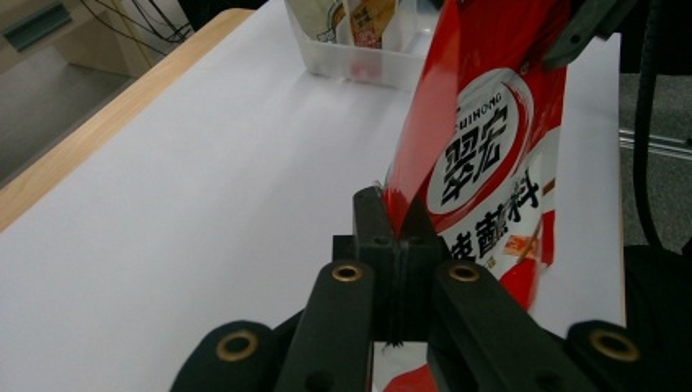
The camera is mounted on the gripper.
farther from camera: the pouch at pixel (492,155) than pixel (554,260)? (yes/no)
No

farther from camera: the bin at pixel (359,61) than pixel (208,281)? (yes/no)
Yes

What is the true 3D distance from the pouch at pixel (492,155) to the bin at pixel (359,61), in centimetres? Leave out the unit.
26.9

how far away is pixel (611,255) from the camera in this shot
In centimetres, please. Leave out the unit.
25.6

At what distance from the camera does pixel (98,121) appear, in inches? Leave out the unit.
17.6

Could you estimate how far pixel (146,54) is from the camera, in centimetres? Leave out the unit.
147.1

